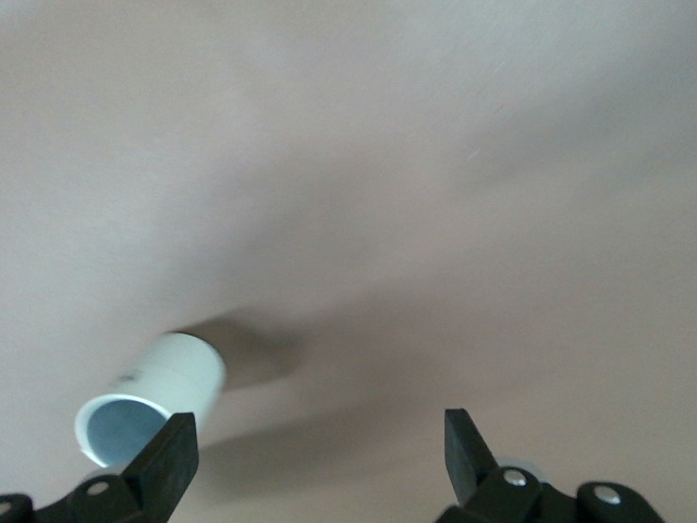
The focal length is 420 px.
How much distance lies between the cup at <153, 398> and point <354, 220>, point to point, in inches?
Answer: about 8.0 in
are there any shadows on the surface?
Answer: yes, there are
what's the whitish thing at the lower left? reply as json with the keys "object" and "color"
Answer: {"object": "hollow cylinder, possibly a cup", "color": "pale bluish white"}
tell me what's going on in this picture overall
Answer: a pale, hollow cylinder sits on a plain, light beige-grey surface toward the lower left. two black gripper fingers with silver screws poke in from the bottom, and the left one partly covers the cylinder. soft shadows stretch across the otherwise empty surface.
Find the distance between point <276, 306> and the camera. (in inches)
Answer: about 14.9 in
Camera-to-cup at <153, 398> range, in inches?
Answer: about 12.1 in
